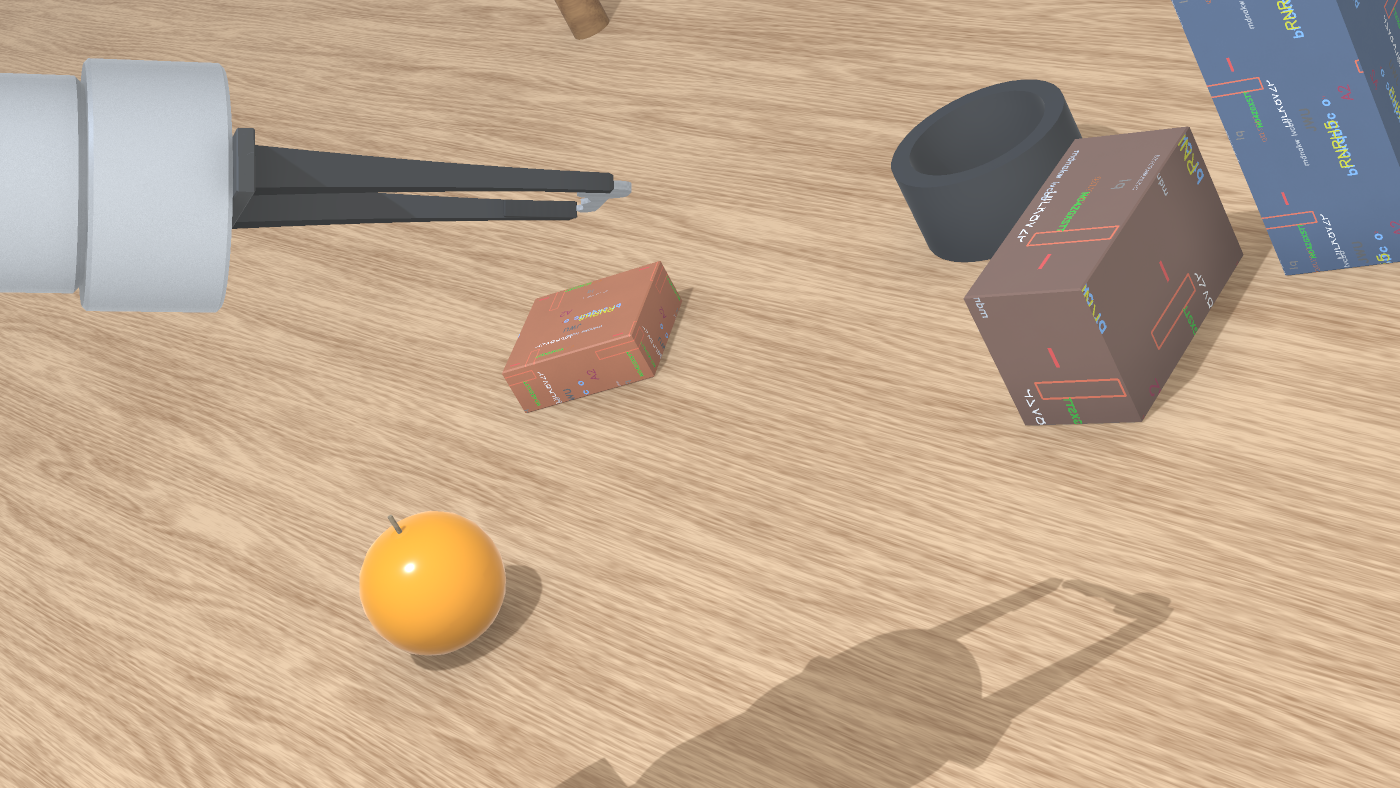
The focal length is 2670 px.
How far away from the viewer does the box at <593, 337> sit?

About 1.44 m

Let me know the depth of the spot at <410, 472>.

About 1.48 m

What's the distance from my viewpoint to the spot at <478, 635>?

About 1.29 m

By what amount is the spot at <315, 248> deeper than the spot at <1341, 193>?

About 0.61 m

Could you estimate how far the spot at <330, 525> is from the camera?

About 1.47 m

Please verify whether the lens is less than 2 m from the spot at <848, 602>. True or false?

True

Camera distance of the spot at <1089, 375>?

About 1.19 m

